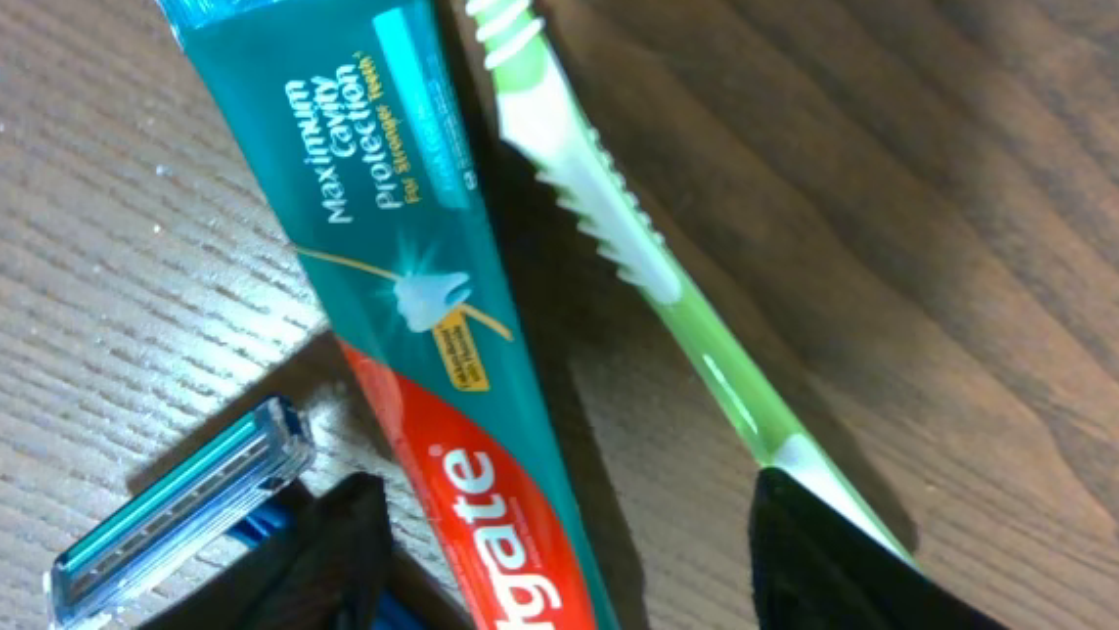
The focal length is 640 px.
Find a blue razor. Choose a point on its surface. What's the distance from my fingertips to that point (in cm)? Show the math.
Where the fingertips would meet: at (546, 504), depth ≈ 9.5 cm
Blue razor: at (179, 509), depth ≈ 8.6 cm
Forward = object depth - fingertip depth = 8.6 - 9.5 = -0.9 cm
Right of the fingertips ≈ -5.0 cm
Down from the fingertips ≈ -0.2 cm
Straight-line distance = √(forward² + right² + down²) = √((-0.9)² + (-5.0)² + (-0.2)²) = 5.1 cm
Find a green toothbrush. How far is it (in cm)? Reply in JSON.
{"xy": [605, 200], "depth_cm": 9.0}
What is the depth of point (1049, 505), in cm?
12.5
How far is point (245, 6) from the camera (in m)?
0.08
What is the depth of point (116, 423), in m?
0.10
